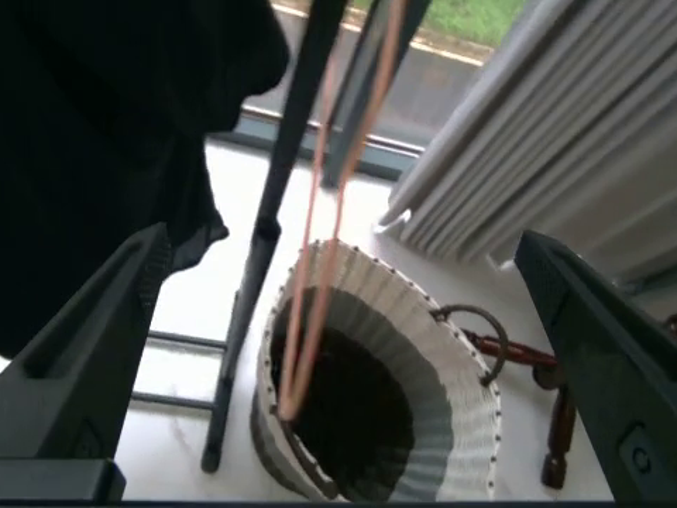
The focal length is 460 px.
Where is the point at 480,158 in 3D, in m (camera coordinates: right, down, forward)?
(0.333, -0.228, 1.112)

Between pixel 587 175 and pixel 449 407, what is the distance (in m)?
0.647

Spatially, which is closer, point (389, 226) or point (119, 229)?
point (119, 229)

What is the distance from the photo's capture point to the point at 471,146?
1091mm

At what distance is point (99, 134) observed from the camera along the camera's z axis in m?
0.400

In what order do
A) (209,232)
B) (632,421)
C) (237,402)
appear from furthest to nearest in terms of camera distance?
(237,402) > (209,232) > (632,421)

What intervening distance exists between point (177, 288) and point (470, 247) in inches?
33.46

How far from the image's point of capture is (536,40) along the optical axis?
0.892 m

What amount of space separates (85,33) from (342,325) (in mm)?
805

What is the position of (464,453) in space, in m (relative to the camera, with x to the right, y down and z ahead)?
(0.227, 0.362, 0.846)

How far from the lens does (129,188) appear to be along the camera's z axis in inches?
18.49

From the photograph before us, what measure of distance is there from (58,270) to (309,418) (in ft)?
2.510

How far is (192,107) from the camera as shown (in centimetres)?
44.8

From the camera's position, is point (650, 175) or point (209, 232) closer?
point (209, 232)

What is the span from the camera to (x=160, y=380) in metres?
1.039

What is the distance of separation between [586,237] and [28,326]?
1.369 meters

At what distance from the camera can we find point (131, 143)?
43.3 cm

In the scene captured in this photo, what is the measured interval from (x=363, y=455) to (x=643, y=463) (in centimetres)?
104.4

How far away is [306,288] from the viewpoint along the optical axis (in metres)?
0.893

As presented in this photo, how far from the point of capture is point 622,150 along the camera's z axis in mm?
1057

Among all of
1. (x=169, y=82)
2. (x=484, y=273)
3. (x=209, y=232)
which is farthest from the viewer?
(x=484, y=273)

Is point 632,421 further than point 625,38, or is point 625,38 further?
point 625,38

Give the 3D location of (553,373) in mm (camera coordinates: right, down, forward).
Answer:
(550, 306, 1214)
